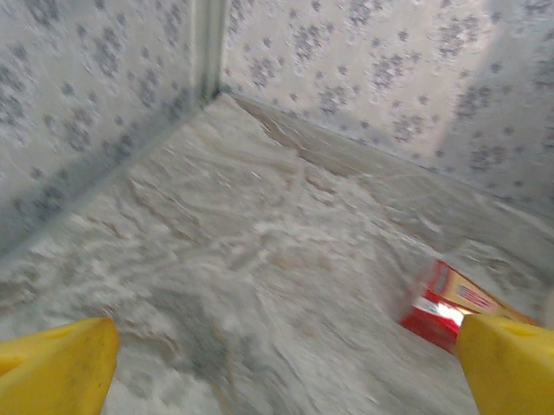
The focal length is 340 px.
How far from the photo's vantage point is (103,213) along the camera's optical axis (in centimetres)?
32.3

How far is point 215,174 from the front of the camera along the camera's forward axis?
0.391 m

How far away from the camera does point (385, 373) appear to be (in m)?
0.271

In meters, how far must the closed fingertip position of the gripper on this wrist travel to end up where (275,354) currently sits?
0.189

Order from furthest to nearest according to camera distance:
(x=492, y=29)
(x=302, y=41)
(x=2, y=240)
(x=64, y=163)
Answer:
(x=302, y=41)
(x=492, y=29)
(x=64, y=163)
(x=2, y=240)

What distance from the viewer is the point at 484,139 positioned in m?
0.457

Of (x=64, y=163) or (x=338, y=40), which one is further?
(x=338, y=40)

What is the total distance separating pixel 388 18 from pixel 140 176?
347 millimetres

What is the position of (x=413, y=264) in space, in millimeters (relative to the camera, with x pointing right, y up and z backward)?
(138, -60, -355)

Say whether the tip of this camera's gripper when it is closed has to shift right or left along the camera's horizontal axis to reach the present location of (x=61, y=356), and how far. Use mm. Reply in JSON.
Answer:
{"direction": "left", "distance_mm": 49}

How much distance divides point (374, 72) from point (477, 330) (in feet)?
1.427

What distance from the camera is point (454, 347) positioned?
10.73 inches

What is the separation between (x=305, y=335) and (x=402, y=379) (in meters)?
0.083

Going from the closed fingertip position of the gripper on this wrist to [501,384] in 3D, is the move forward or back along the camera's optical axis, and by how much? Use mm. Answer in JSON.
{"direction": "back", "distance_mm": 18}

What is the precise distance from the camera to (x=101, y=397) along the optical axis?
0.088 meters

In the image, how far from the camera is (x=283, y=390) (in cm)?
24.8

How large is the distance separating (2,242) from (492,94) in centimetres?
56.5

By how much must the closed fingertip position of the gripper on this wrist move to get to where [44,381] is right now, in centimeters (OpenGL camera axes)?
(-4.9, 0.0, 2.5)

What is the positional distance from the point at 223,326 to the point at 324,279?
0.339 ft

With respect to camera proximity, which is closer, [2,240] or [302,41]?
[2,240]

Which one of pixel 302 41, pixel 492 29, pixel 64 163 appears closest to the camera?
pixel 64 163

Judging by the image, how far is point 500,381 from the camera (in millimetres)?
76

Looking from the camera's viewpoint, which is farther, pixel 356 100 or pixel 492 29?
pixel 356 100

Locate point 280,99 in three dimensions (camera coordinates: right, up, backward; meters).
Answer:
(0.000, 0.170, -0.532)

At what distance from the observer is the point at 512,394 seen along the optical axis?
0.072m

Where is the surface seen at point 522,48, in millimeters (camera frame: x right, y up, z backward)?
(273, 181, -380)

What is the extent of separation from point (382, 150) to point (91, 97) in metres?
0.392
